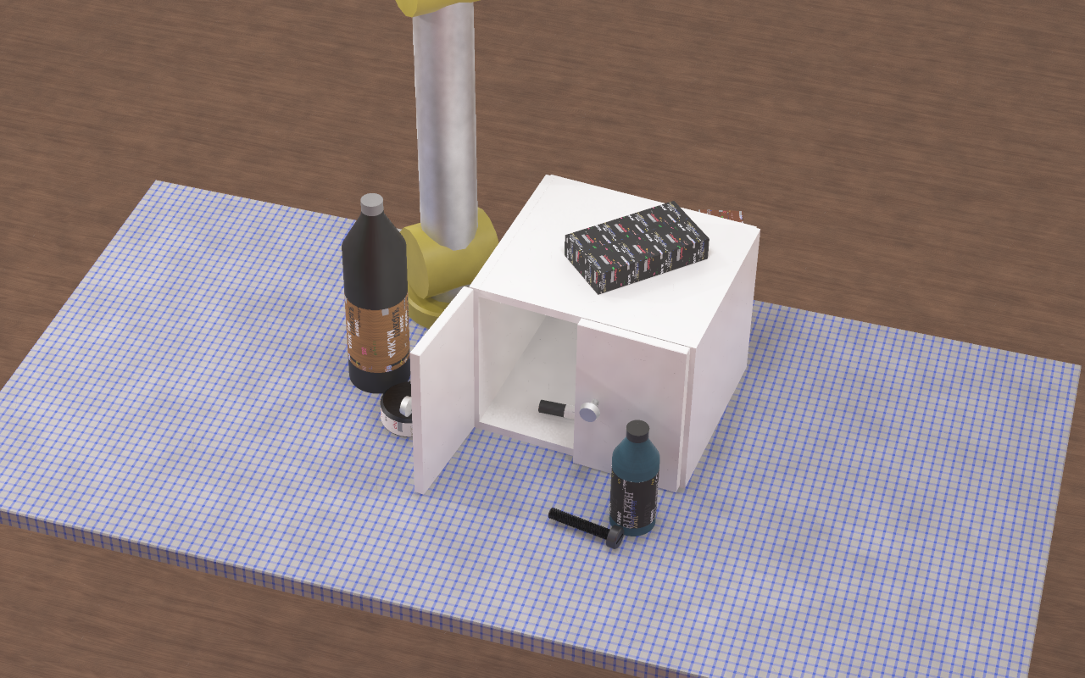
Tell me the distance from the viewpoint to the bolt at pixel <590, 527>. Give it in m. Digits only.
2.85
For this image, determine the depth of the bottle at pixel <635, 481>. Give it in m. Digits only.
2.80
does the box at pixel <636, 247> sit further than 1 metre away from the lens
Write 1 for yes and 0 for no.
1
In this picture, how far from the camera is pixel <453, 269>? Give it in m. Digits only.
3.12
Estimate the camera's range to pixel <603, 462>. Give it in m. Digits only.
2.95
Measure the straight-line distance from the bottle at pixel <635, 481> to the bolt at pixel <590, 527>. Give it in m. Digits only.
0.10
what depth is pixel <494, 414> at
Give it in m. Digits only.
3.03
What distance is pixel <599, 313> from the camera at? Give it in m. Digits only.
2.83
